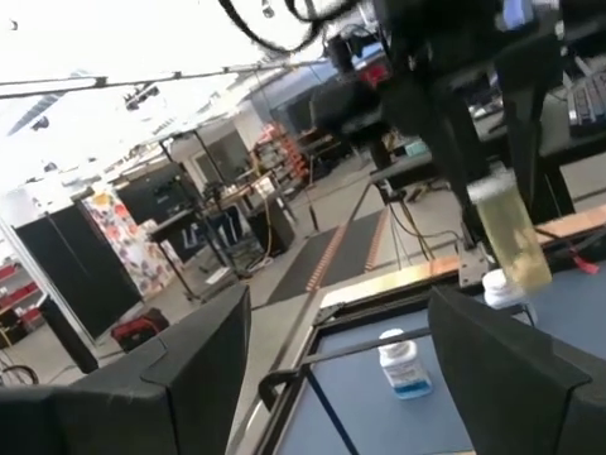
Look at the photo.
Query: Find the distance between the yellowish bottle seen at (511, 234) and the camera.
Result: Approximately 21.9 cm.
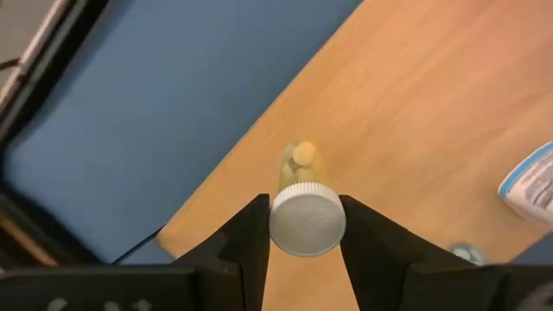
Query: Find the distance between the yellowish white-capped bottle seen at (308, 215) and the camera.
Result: Approximately 9.4 cm.
